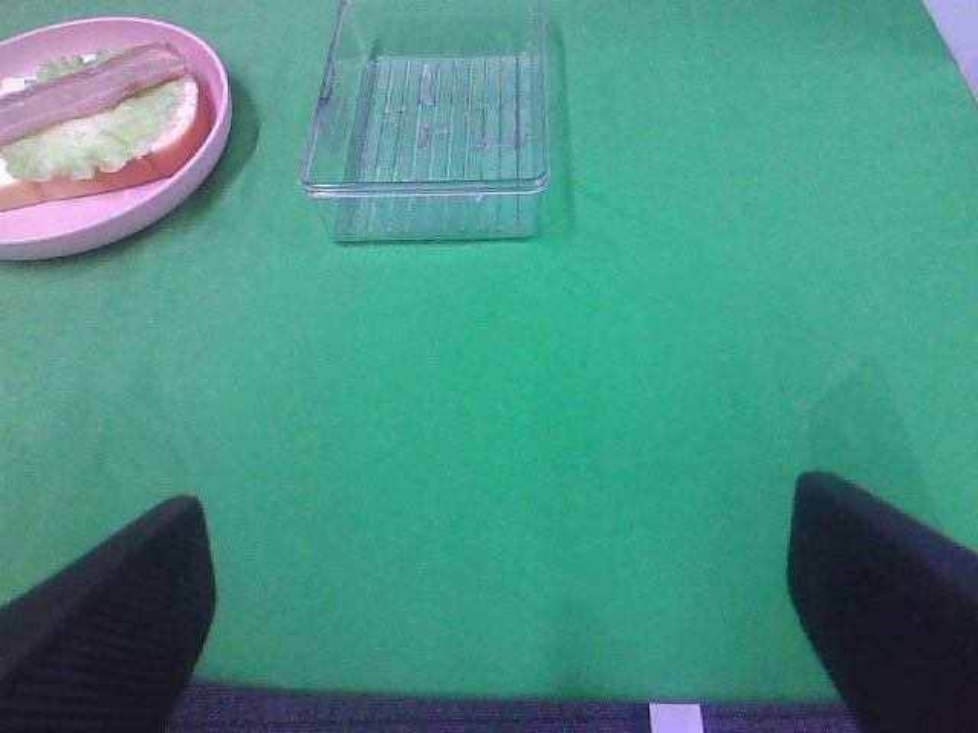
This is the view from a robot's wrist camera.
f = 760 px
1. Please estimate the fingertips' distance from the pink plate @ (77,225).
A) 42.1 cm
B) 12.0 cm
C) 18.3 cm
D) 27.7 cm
A) 42.1 cm
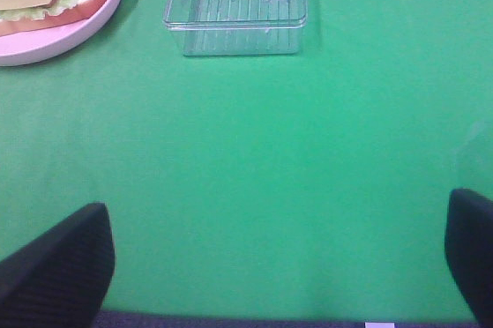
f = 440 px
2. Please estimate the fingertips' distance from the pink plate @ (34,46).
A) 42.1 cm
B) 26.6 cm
A) 42.1 cm
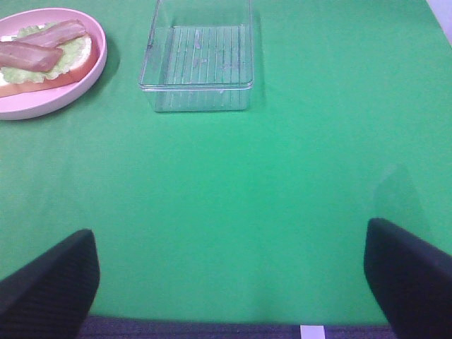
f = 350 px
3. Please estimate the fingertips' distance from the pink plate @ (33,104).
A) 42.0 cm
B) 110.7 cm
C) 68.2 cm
A) 42.0 cm
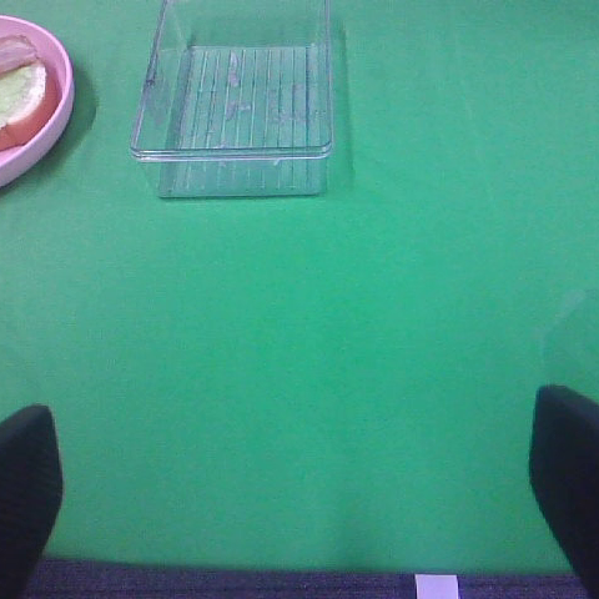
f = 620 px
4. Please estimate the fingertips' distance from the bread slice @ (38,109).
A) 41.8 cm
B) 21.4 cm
A) 41.8 cm
